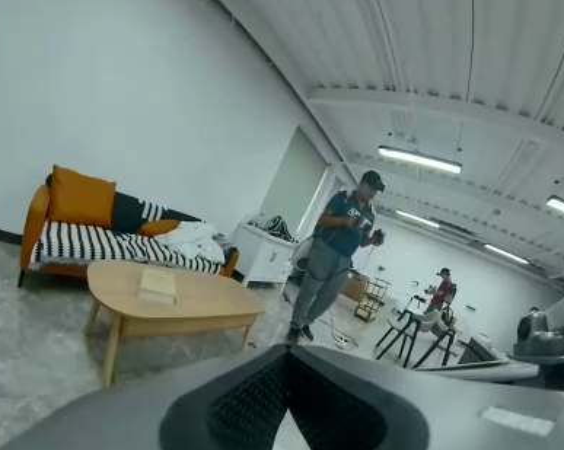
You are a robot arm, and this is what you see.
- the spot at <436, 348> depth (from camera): 2.8 metres
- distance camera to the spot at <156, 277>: 0.9 metres
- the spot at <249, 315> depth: 1.1 metres
